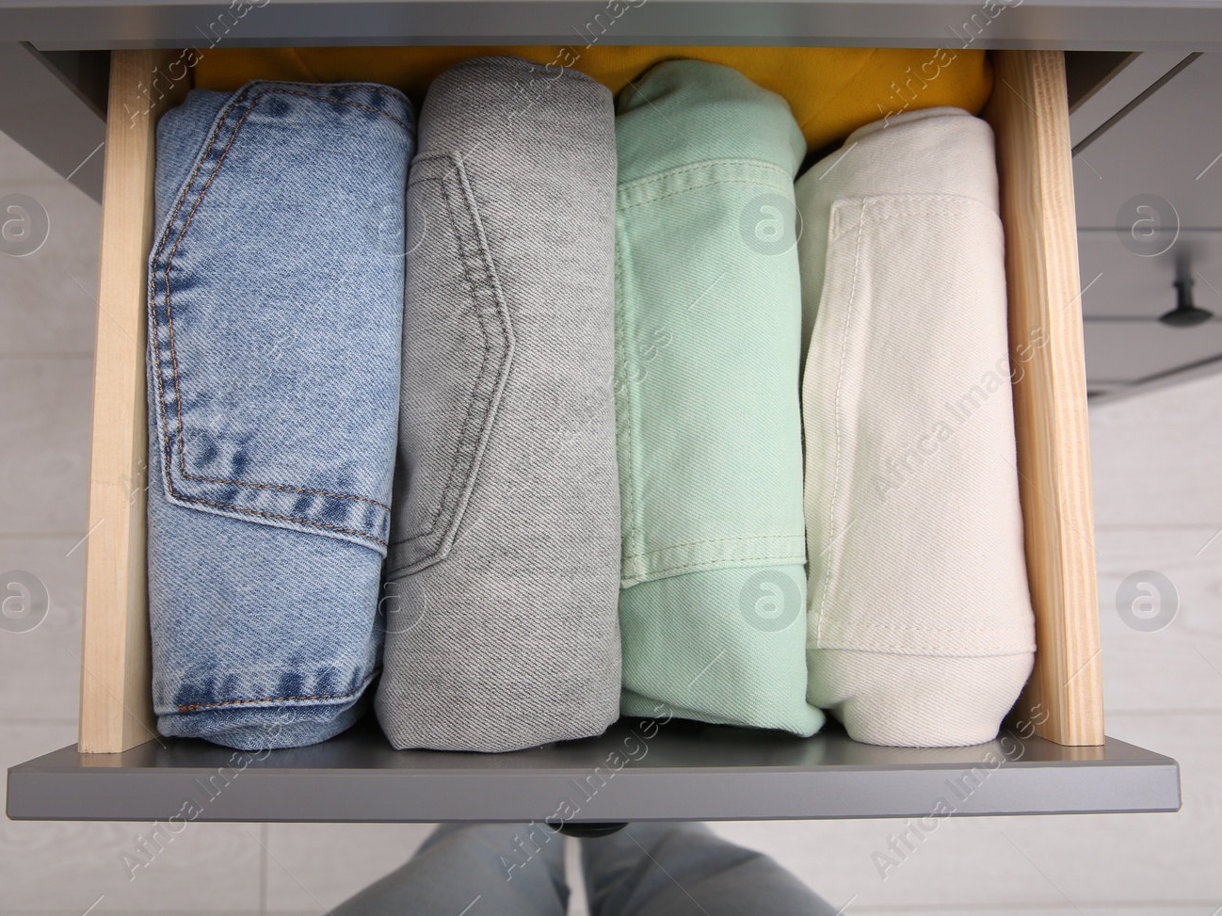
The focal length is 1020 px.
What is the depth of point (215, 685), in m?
0.386
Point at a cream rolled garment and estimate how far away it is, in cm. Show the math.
Location: (910, 438)
Endpoints: (901, 117), (924, 745)
Apparent size = √((924 - 901)² + (745 - 117)²) = 628 px
True size ≈ 25.7 cm
Distance = focal length · true size / apparent size = 1020 · 25.7 / 628 = 41.7 cm
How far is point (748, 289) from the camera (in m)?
0.421
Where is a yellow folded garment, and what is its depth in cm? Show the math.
Location: (775, 69)
Endpoints: (202, 62), (986, 87)
Apparent size = √((986 - 202)² + (87 - 62)²) = 784 px
True size ≈ 34.2 cm
Distance = focal length · true size / apparent size = 1020 · 34.2 / 784 = 44.5 cm
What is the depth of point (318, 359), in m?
0.388
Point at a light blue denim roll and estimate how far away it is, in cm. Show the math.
Location: (274, 403)
Endpoints: (256, 747), (288, 87)
Apparent size = √((288 - 256)² + (747 - 87)²) = 661 px
True size ≈ 25.2 cm
Distance = focal length · true size / apparent size = 1020 · 25.2 / 661 = 38.9 cm
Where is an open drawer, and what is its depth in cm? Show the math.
Location: (622, 755)
Endpoints: (89, 629), (1092, 566)
Apparent size = √((1092 - 89)² + (629 - 566)²) = 1005 px
True size ≈ 38.7 cm
Distance = focal length · true size / apparent size = 1020 · 38.7 / 1005 = 39.3 cm
